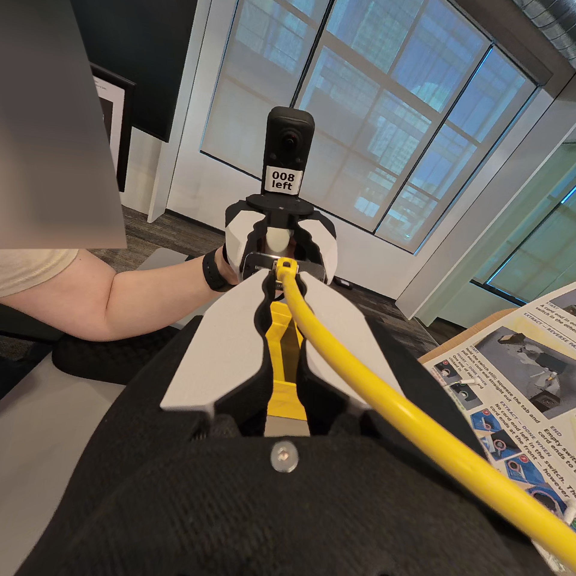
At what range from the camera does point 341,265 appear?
3.296 m

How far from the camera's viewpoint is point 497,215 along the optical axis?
8.798ft

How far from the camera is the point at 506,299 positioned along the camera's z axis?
12.607ft

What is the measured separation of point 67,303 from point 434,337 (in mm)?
3713

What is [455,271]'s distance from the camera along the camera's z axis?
3.217 m

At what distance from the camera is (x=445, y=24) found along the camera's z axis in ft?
7.301

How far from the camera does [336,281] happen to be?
10.640ft

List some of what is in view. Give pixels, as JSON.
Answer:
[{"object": "yellow cord", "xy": [374, 389]}]

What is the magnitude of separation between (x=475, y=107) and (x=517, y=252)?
2174mm

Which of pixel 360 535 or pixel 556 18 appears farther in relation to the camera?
pixel 556 18

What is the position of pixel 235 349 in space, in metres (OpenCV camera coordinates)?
(-0.017, 0.020, 0.080)

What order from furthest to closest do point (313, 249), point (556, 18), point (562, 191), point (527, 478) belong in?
point (562, 191)
point (556, 18)
point (527, 478)
point (313, 249)

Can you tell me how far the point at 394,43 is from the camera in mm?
2265

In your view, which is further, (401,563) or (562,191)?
(562,191)

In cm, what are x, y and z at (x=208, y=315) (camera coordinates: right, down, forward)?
(-3.1, 1.1, 9.6)

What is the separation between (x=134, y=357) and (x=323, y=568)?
0.424 meters

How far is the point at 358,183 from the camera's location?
2869mm

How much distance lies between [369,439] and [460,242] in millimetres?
3670
